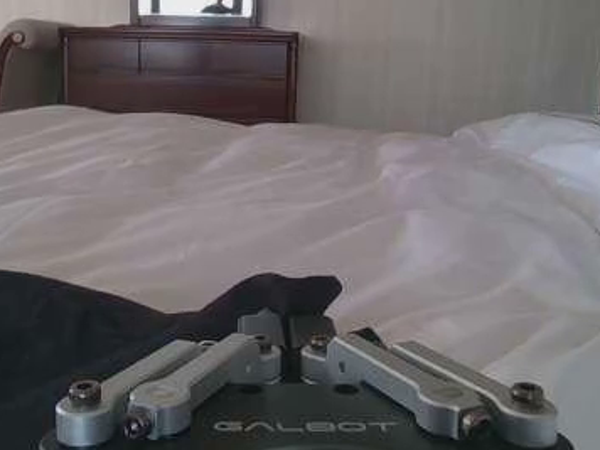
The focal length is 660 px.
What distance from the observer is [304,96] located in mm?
3581

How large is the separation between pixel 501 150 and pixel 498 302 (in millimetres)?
856

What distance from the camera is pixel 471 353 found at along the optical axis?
43.5 cm

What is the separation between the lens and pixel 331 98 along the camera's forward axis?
3.58 meters

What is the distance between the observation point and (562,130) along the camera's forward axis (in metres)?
1.16

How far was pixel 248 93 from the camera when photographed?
10.132ft

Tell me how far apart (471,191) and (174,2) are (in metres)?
2.96

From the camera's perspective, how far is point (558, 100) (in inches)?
138.23

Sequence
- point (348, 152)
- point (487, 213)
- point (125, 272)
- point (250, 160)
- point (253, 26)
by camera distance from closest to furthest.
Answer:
1. point (125, 272)
2. point (487, 213)
3. point (250, 160)
4. point (348, 152)
5. point (253, 26)

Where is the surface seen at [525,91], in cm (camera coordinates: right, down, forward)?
(117.8, -70.4, 351.7)

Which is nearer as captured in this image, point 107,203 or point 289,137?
point 107,203

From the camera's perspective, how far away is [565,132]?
1143 mm

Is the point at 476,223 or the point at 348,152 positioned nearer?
the point at 476,223

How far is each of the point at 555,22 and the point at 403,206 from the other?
10.039ft

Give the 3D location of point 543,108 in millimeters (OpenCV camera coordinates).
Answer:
(1275, -616, 3530)

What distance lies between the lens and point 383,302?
0.53 m

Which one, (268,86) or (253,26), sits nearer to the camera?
(268,86)

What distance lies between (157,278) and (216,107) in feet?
8.74

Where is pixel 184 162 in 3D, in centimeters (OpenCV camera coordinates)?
(-17.8, -9.6, 100.4)

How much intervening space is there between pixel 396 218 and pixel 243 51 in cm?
246.0

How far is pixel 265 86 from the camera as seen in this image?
3.08m

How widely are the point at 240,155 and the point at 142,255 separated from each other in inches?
20.55

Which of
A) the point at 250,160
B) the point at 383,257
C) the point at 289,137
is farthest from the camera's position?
the point at 289,137
